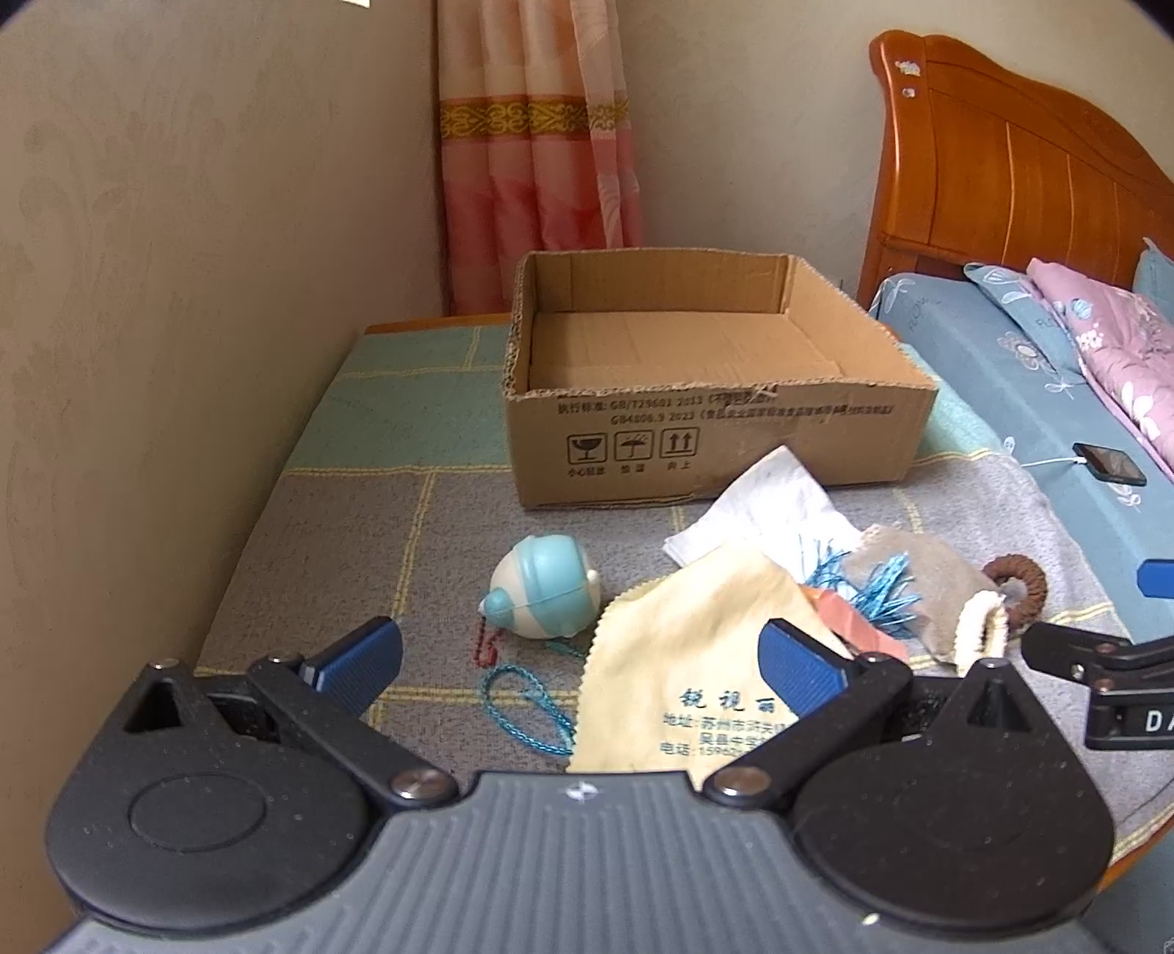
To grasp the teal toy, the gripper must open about 0.048 metres.
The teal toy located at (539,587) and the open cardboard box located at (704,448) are 0.122 metres apart.
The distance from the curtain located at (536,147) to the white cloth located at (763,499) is 0.695 metres.
